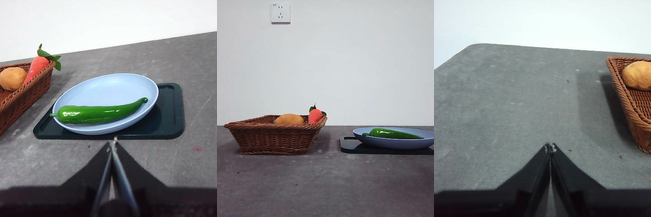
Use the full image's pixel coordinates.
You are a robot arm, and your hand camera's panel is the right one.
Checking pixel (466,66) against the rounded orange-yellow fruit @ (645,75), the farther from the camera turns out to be pixel (466,66).
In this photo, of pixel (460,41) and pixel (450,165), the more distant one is pixel (460,41).
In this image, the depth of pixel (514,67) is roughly 0.57 m.
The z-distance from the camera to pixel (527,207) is 0.07 m.
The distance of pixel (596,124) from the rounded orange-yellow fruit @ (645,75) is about 0.16 m.
